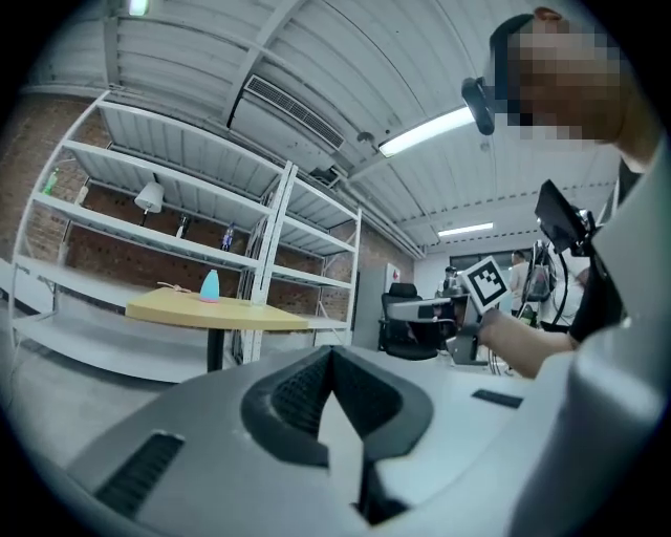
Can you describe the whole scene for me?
This is a wide fisheye view of an indoor workspace with a brick wall, a white ceiling and large white shelving. A table with a yellow top stands in front of the shelves, and a gripper is at the bottom of the view. A person wearing a cap is on the right, with a black office chair and other people further back.
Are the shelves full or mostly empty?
Mostly empty
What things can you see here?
There are white metal shelves, a yellow-topped table with a light blue object on it, an office chair, ceiling lights, a square black-and-white marker and some people.
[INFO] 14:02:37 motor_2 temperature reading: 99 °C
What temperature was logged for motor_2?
99 °C
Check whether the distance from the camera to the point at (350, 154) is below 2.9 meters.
Yep
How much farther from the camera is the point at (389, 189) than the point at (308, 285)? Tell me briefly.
0.5 meters.
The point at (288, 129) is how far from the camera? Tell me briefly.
That's 1.4 meters.
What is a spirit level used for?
It is used to check whether a surface is perfectly horizontal or vertical.
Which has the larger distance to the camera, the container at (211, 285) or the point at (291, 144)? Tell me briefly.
Looks like the point at (291, 144).
